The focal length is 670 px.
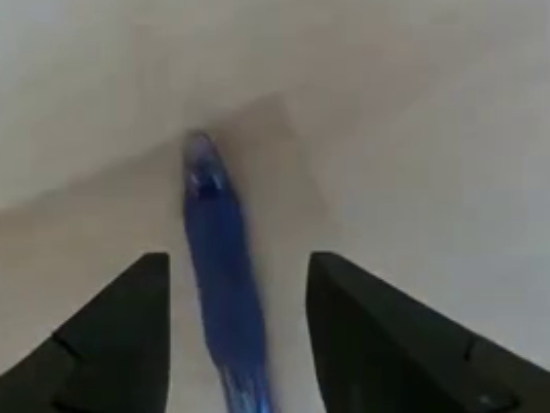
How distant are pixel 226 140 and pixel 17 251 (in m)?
0.048

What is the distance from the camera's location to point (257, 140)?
0.120 meters

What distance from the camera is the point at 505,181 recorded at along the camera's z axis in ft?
0.407

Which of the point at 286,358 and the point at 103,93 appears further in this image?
the point at 286,358

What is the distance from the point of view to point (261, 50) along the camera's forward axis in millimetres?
114

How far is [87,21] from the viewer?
11.1 cm

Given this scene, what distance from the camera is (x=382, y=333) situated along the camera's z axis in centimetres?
7.9

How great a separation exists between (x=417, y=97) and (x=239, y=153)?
32 millimetres

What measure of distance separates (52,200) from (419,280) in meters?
0.071

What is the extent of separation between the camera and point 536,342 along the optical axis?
0.137 meters

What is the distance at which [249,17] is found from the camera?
0.366ft

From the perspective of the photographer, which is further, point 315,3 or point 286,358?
point 286,358

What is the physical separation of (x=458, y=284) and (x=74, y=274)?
74 mm

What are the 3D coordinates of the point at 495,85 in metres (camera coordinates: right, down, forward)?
(0.036, -0.020, 0.117)

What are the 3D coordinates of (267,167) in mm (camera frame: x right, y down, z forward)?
(-2, -7, 122)

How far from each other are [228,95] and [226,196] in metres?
0.018

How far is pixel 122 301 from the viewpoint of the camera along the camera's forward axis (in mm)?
83

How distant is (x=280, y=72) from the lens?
115 mm

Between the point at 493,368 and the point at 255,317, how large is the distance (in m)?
0.064

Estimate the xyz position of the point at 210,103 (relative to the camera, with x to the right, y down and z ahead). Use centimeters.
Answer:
(-1.2, -1.8, 11.7)
